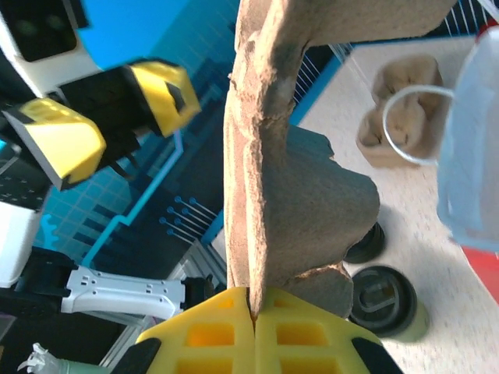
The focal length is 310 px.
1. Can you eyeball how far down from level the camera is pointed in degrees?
33°
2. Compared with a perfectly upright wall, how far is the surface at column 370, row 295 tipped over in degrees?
87°
